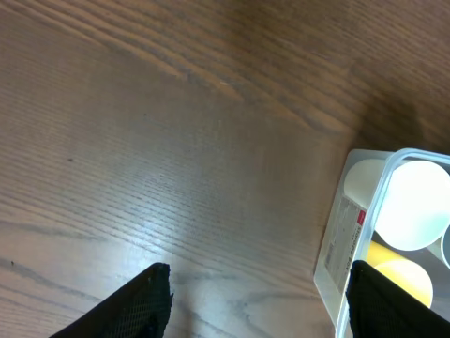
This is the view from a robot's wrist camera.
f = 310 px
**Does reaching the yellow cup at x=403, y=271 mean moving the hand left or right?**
Right.

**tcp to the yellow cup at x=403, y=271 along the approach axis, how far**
13.3 cm.

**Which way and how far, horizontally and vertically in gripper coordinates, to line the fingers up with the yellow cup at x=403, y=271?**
13.6 cm to the right and 12.9 cm down.

